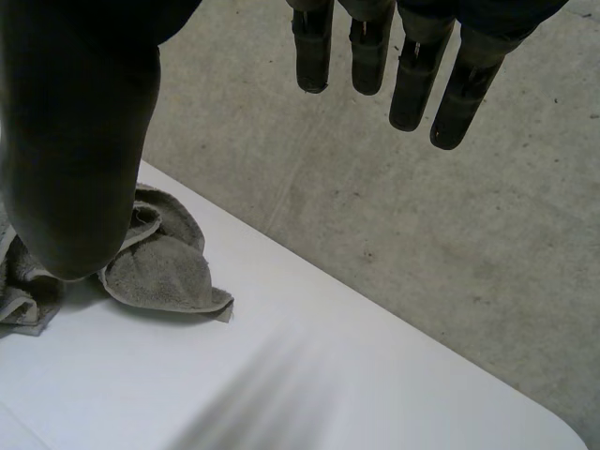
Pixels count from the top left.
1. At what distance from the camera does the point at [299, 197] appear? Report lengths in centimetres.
about 74.4 centimetres
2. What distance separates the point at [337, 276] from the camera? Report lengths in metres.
about 0.738 metres
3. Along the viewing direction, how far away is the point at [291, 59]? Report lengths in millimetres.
about 709 millimetres
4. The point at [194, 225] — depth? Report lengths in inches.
about 18.3 inches
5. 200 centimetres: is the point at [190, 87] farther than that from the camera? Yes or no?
no
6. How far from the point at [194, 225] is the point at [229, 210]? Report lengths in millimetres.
about 340 millimetres
